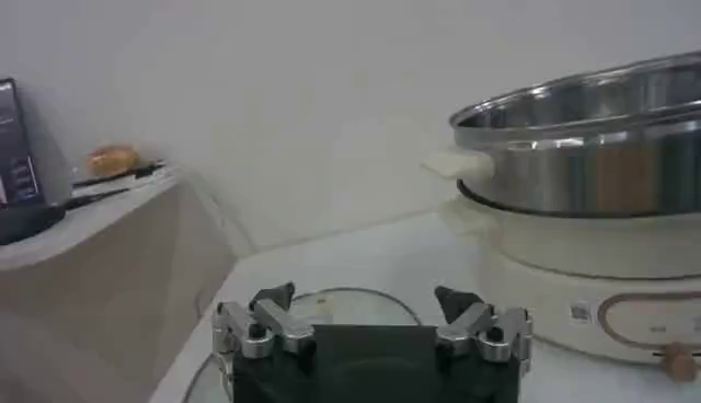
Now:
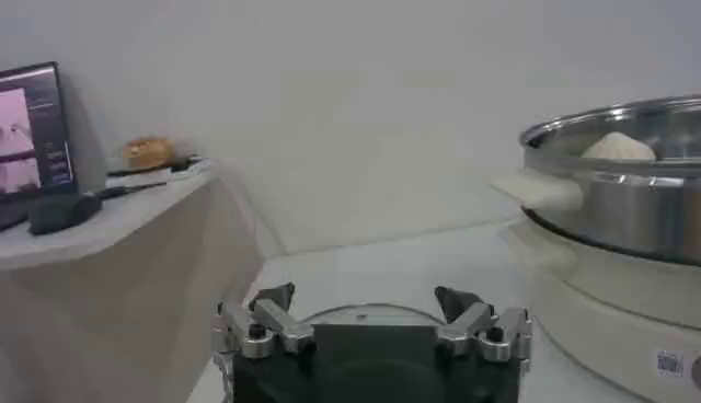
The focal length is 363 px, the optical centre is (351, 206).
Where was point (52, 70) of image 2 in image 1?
[9, 87]
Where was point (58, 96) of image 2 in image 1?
[17, 112]
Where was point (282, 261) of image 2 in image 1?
[253, 258]
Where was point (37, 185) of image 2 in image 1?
[3, 201]
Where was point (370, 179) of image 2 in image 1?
[332, 171]
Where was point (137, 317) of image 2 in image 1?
[116, 325]
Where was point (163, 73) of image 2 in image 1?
[121, 83]
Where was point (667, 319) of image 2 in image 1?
[574, 271]
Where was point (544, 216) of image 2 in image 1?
[472, 188]
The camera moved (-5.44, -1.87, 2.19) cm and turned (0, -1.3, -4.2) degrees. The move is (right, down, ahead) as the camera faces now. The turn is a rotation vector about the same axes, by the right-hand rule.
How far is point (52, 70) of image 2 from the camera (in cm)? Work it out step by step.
In image 1: (9, 87)
Lens distortion: small
Corrected for the turn = (9, 87) rotated by (0, 1.3, 4.2) degrees = (34, 66)
Shift in x = 34 - 52 = -18 px
Pixels from centre = 34 - 351 = -317 px
Depth = (focal length * move right - pixels from centre * move ahead) / shift = (363 * (-5.44) - (-317) * 2.19) / (-18) = (-1974.72 - (-694.23)) / (-18) = -1280.49 / (-18) = 71.1 cm
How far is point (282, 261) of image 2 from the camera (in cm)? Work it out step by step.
In image 1: (253, 258)
Lens distortion: small
Corrected for the turn = (253, 258) rotated by (0, 1.3, 4.2) degrees = (258, 251)
Shift in x = 258 - 282 = -24 px
Pixels from centre = 258 - 351 = -93 px
Depth = (focal length * move right - pixels from centre * move ahead) / shift = (363 * (-5.44) - (-93) * 2.19) / (-24) = (-1974.72 - (-203.67)) / (-24) = -1771.05 / (-24) = 73.8 cm
